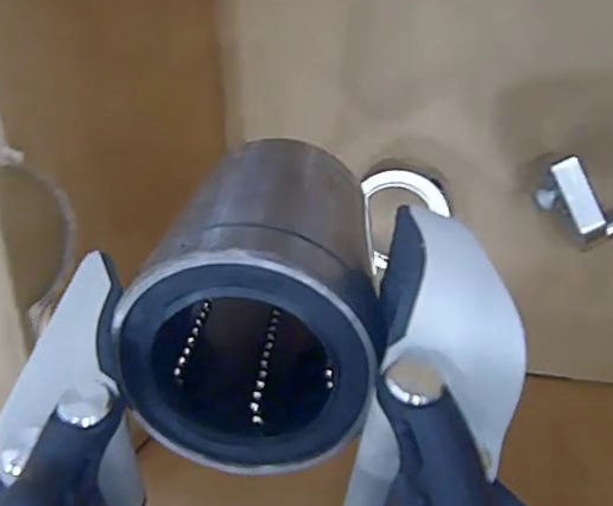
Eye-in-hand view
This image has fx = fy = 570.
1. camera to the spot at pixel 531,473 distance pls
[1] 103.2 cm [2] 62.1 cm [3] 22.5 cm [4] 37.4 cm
3
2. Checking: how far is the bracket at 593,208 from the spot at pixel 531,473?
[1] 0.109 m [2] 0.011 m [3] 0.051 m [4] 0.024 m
1
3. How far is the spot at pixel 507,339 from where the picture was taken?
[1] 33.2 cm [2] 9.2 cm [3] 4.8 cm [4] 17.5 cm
2
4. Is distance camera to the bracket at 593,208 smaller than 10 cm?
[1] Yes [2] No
2
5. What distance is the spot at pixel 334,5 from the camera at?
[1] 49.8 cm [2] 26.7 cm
2
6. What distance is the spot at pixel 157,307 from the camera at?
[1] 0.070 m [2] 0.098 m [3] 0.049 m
2
